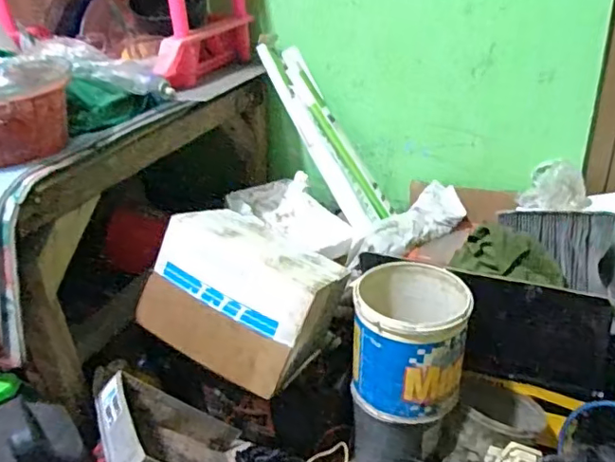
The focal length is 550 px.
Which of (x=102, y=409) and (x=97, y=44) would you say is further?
(x=97, y=44)

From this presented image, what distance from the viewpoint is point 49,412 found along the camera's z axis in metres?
0.796

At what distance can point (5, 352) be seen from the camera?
2.493 ft

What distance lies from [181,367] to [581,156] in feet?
3.004

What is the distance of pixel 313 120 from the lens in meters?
1.160

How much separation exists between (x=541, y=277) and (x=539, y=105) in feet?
1.224

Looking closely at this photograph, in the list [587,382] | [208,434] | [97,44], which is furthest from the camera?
[97,44]

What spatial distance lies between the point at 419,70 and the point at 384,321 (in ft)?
2.050

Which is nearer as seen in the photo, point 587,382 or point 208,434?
point 587,382

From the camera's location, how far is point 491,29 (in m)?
1.085

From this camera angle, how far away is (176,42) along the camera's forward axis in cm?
99.7

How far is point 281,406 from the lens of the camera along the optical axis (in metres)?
1.005

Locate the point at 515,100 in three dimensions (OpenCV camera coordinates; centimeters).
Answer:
(43.3, -26.9, 111.9)

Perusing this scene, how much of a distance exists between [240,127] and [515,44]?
60.5cm

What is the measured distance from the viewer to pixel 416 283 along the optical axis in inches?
37.62

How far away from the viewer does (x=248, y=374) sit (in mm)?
851

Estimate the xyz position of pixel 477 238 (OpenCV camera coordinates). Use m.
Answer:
(0.315, 0.014, 1.001)

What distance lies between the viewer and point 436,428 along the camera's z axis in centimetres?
90.2

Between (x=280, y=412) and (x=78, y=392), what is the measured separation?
0.346 metres

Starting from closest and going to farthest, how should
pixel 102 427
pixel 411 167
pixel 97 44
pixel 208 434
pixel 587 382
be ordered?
pixel 102 427 → pixel 587 382 → pixel 208 434 → pixel 97 44 → pixel 411 167

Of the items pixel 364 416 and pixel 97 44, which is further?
pixel 97 44

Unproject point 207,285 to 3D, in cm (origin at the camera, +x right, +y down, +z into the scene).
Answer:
(-15.4, 8.5, 86.4)

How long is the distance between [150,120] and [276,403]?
0.541 m
